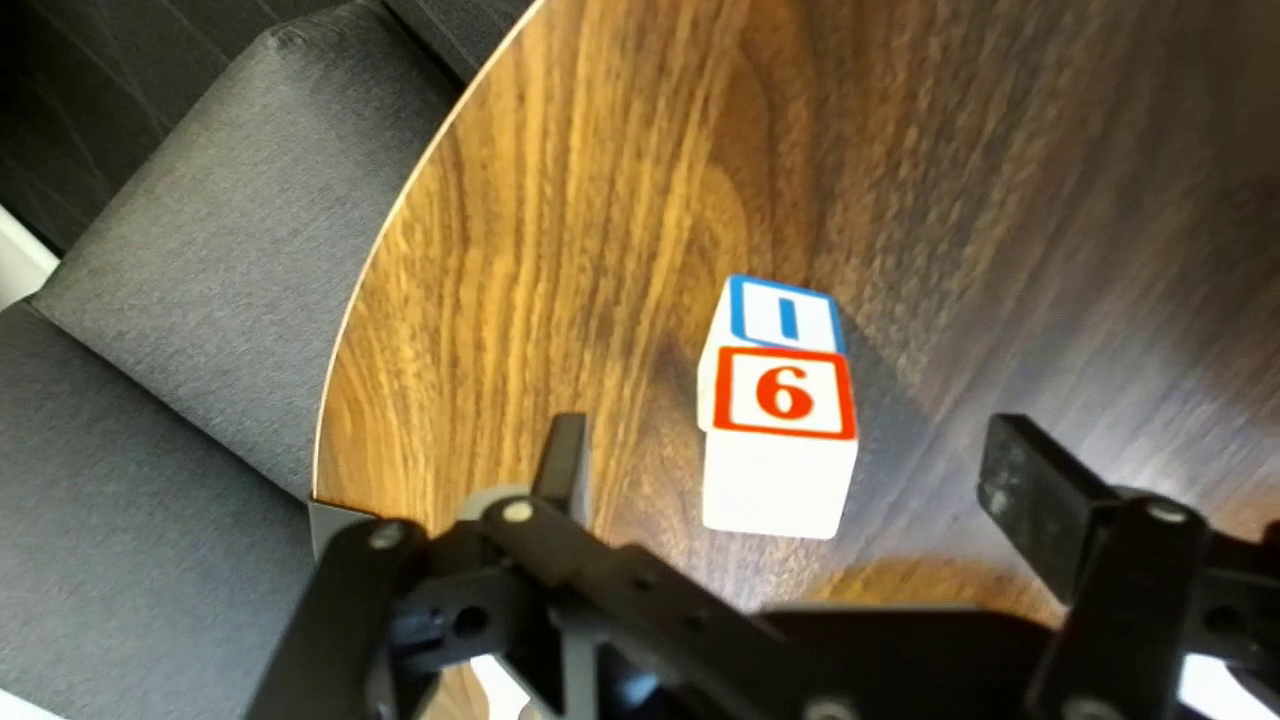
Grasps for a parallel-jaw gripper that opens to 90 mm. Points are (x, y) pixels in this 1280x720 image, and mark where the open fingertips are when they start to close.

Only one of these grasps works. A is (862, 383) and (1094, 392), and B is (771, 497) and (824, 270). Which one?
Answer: B

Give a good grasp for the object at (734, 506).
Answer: [[667, 385], [879, 405]]

